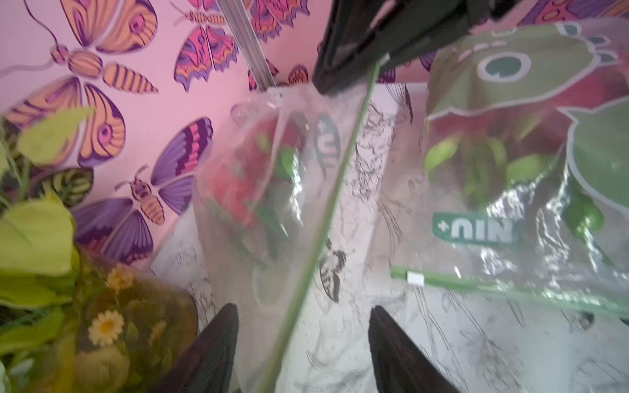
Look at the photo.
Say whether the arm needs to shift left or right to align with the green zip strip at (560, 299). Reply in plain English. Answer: From what I can see, right.
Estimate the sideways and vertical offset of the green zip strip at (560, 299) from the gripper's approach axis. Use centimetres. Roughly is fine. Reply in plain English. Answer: Move 20 centimeters to the right and 6 centimeters down.
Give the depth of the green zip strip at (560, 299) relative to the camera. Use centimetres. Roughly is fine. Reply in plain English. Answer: About 17 centimeters from the camera.
